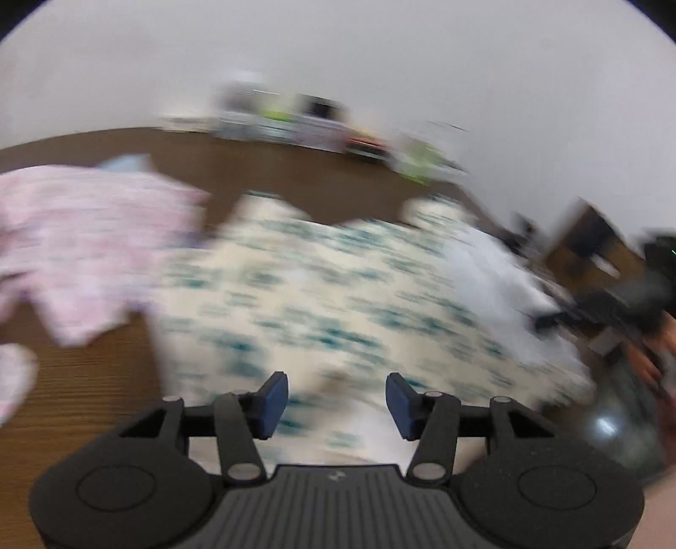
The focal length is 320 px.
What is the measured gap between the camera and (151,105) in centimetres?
41.2

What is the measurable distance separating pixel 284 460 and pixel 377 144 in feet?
2.042

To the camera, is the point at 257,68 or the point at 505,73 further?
the point at 505,73

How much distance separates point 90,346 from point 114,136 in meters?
0.479

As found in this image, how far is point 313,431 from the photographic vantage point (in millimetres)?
208

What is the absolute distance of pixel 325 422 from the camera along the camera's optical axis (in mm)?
215

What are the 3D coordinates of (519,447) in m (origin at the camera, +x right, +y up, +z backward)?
(0.044, -0.034, -0.061)

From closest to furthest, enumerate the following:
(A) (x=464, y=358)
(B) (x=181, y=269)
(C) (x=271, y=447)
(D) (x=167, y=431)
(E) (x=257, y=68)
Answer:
(D) (x=167, y=431) < (C) (x=271, y=447) < (B) (x=181, y=269) < (A) (x=464, y=358) < (E) (x=257, y=68)

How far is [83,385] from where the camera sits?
0.172 meters

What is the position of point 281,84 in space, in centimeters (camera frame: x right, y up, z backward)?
(-10.5, 40.4, -47.0)

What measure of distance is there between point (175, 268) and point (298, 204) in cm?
22.7

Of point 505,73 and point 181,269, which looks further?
point 505,73

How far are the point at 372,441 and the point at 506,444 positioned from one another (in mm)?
166

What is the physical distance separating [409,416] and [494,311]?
345mm

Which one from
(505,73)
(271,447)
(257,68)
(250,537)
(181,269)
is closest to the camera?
(250,537)

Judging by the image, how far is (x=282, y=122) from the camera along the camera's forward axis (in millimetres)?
507

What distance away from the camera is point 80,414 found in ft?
0.520

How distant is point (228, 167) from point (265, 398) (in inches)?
17.54

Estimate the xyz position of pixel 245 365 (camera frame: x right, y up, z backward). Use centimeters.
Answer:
(-6.7, -4.4, -21.8)

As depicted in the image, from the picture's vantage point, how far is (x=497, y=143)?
661mm

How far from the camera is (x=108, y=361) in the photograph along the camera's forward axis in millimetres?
194

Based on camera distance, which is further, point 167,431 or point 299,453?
point 299,453

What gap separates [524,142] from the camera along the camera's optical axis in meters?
0.666
